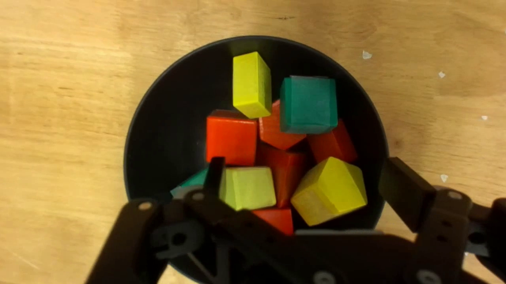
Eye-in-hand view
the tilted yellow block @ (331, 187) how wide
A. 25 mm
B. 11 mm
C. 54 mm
C
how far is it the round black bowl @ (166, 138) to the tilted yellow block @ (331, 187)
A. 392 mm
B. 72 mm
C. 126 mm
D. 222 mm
C
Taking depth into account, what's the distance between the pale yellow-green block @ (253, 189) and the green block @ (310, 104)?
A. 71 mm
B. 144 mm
A
